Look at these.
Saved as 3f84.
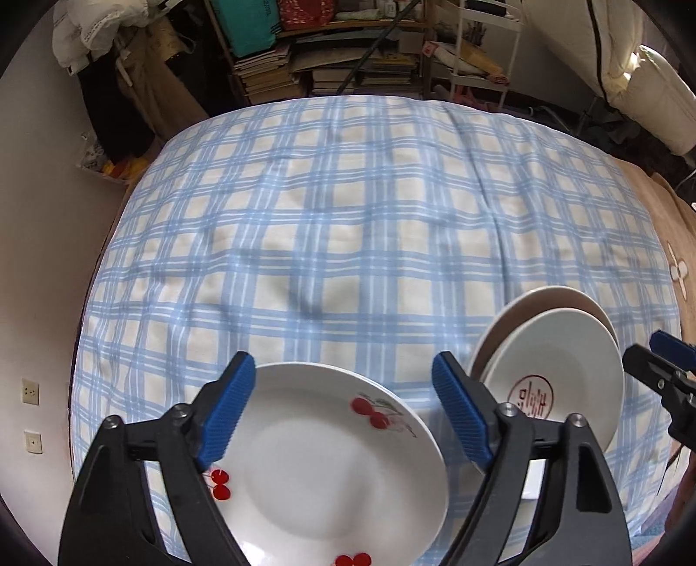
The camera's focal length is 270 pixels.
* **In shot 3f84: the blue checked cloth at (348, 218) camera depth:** 23.2 centimetres
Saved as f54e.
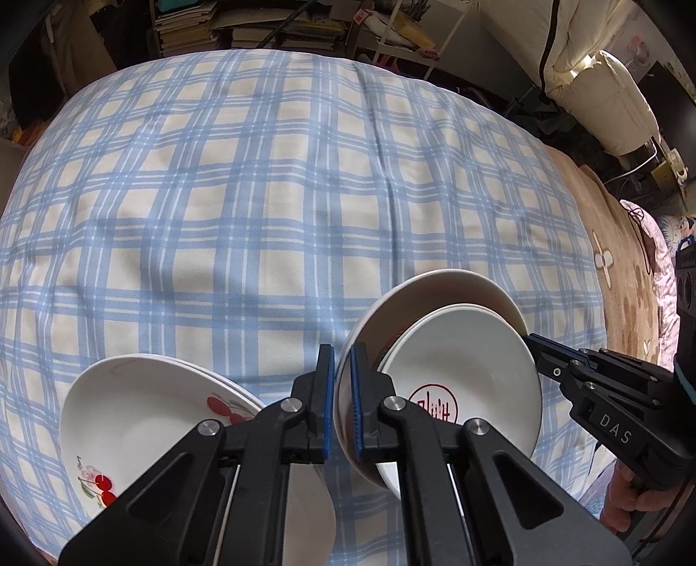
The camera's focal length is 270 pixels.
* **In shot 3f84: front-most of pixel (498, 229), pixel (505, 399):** Pixel (505, 399)
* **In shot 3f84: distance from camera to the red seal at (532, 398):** 14.2 centimetres
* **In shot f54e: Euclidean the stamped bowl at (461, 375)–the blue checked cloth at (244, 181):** 19.4 centimetres
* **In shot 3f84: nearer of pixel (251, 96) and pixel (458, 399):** Pixel (458, 399)
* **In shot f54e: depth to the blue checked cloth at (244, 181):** 17.2 centimetres
